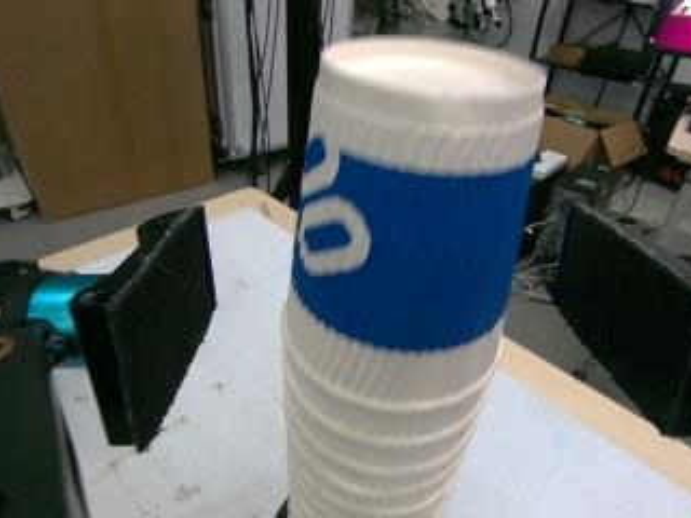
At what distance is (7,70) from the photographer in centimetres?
159.2

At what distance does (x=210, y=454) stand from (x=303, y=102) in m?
1.316

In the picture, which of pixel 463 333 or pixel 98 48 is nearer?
pixel 463 333

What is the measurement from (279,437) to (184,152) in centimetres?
190.8

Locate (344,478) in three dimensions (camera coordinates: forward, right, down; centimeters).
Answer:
(16.4, 0.0, 7.7)

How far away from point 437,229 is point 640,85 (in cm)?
324.0

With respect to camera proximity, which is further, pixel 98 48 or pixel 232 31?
pixel 232 31

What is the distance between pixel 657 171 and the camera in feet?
8.416

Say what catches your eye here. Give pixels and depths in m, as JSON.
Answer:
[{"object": "topmost cup", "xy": [415, 195], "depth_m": 0.108}]

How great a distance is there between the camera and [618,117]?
258.2cm

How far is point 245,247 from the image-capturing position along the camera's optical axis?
71.1 centimetres

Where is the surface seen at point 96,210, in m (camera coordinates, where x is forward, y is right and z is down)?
(2.015, -1.072, -0.209)

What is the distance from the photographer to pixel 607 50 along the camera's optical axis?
259.2 cm

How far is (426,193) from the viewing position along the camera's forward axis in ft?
0.351

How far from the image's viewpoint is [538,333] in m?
1.743

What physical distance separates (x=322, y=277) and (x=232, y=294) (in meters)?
0.511

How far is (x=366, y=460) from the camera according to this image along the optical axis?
0.506ft

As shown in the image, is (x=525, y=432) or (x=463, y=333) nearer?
(x=463, y=333)
